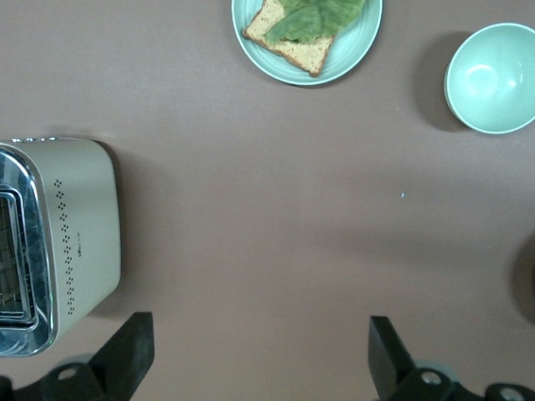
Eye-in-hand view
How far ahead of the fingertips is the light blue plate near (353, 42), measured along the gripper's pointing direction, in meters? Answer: Roughly 0.361 meters
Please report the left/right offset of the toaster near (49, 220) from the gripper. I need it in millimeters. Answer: Left 250 millimeters
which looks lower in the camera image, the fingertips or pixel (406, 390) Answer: Pixel (406, 390)
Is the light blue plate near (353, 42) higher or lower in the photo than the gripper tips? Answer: Higher
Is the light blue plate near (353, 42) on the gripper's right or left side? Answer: Right
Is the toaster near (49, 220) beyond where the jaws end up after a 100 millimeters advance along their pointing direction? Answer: Yes
